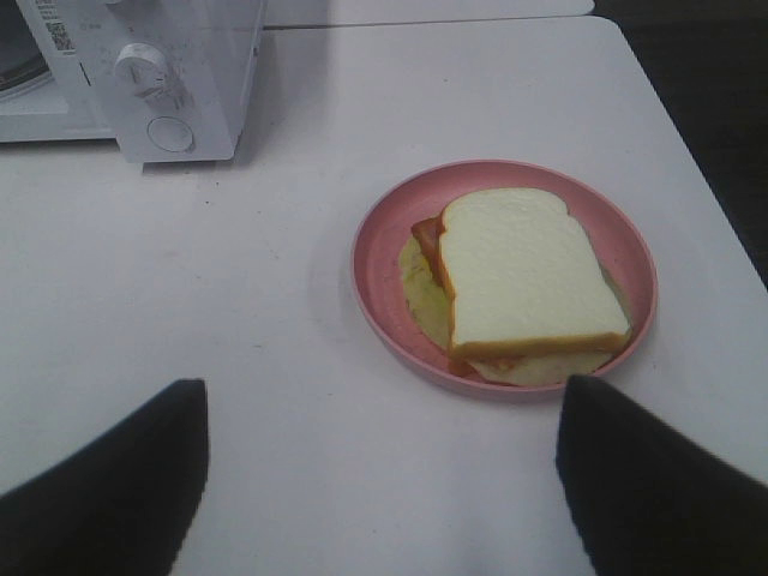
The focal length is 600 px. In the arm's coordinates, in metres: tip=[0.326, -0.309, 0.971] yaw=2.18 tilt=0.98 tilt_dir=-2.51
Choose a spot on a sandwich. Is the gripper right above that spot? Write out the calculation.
Sandwich: at (521, 270)
Where the gripper would land: below the image
Error right in the image ≈ 0.090 m
Error up in the image ≈ 0.178 m
Image right, in the arm's axes = (cos(yaw), sin(yaw)) = (cos(2.18), sin(2.18)) = (-0.572, 0.820)
Image up, in the arm's axes = (-sin(yaw), cos(yaw)) = (-0.820, -0.572)
Move = error right × image right + error up × image up = 0.090 × (-0.572, 0.820) + 0.178 × (-0.820, -0.572) = (-0.197, -0.028) m
Goal = tip + move = (0.326, -0.309) + (-0.197, -0.028) = (0.129, -0.337) m
Distance to move = √((-0.197)² + (-0.028)²) = 0.199 m
Lined up (within 0.02 m)? 0.199 ≥ 0.02, so no
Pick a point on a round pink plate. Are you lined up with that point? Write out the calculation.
Round pink plate: at (403, 209)
Where the gripper would land: below the image
Error right in the image ≈ 0.018 m
Error up in the image ≈ 0.268 m
Image right, in the arm's axes = (cos(yaw), sin(yaw)) = (cos(2.18), sin(2.18)) = (-0.572, 0.820)
Image up, in the arm's axes = (-sin(yaw), cos(yaw)) = (-0.820, -0.572)
Move = error right × image right + error up × image up = 0.018 × (-0.572, 0.820) + 0.268 × (-0.820, -0.572) = (-0.230, -0.139) m
Goal = tip + move = (0.326, -0.309) + (-0.230, -0.139) = (0.096, -0.448) m
Distance to move = √((-0.230)² + (-0.139)²) = 0.269 m
Lined up (within 0.02 m)? 0.269 ≥ 0.02, so no
